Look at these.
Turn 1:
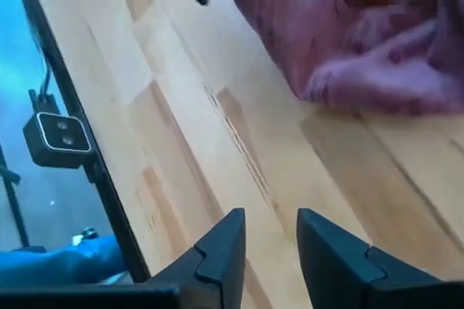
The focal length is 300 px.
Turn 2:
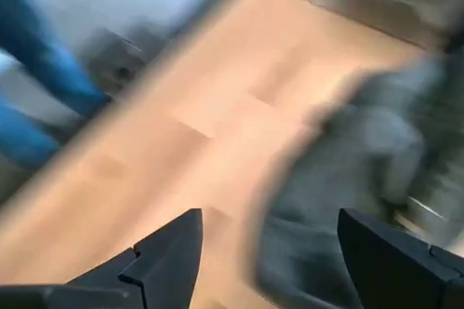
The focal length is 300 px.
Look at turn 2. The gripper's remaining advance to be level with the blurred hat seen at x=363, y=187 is 16.7 cm.
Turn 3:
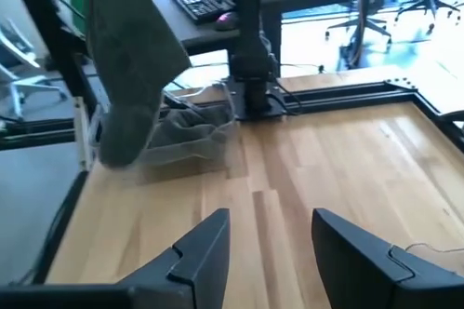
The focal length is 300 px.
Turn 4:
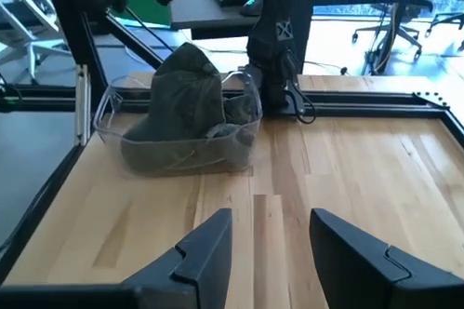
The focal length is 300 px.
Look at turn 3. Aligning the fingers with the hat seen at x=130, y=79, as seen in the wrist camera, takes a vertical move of 2.8 cm up.
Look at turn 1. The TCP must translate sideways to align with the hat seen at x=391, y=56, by 7.6 cm to the right.
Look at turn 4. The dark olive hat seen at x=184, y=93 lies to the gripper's left.
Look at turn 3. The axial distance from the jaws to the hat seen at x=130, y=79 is 27.8 cm.
